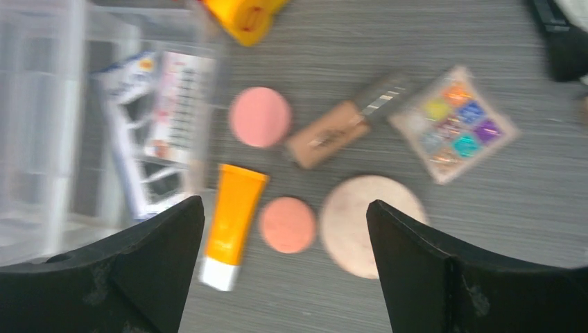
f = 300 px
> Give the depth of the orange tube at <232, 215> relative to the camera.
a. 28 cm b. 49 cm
a.
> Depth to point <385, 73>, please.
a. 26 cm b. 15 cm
a.
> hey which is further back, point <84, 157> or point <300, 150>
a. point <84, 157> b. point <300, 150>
a.
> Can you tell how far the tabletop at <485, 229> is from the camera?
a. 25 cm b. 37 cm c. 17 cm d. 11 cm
a.
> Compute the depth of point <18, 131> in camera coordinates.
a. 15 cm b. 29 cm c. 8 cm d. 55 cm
b.
